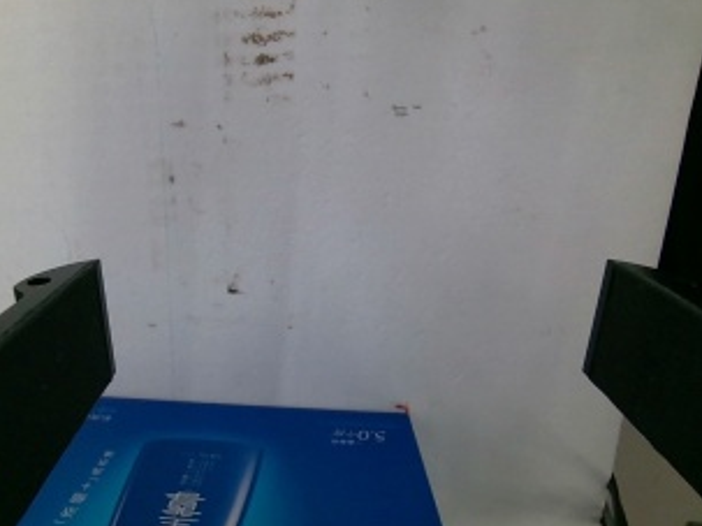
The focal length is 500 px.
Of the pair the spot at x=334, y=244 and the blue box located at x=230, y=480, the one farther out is the spot at x=334, y=244.
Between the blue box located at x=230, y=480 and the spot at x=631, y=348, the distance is 21.7 centimeters.
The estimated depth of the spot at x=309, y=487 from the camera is 25.4 centimeters.
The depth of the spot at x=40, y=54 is 26.6 centimeters.
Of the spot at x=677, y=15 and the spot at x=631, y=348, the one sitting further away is the spot at x=677, y=15.
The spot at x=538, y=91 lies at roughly 29.1 centimeters from the camera.
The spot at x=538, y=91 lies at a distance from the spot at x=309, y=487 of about 24.8 centimeters.
